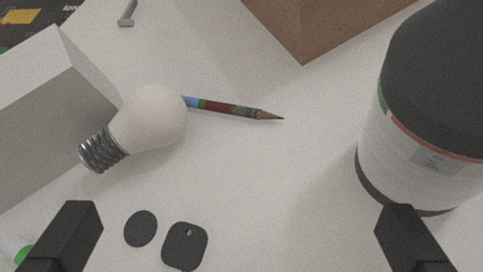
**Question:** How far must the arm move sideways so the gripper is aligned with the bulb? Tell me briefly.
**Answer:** From here, 6.6 centimeters left.

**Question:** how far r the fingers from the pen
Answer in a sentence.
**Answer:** It's 11.3 centimeters.

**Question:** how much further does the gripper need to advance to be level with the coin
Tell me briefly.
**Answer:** 4.8 centimeters.

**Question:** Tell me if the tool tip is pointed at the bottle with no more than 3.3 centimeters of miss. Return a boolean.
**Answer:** False

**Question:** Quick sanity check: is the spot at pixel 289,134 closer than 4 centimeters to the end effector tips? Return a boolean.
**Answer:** False

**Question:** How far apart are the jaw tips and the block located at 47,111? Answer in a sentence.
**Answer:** The block located at 47,111 is 15.1 centimeters away.

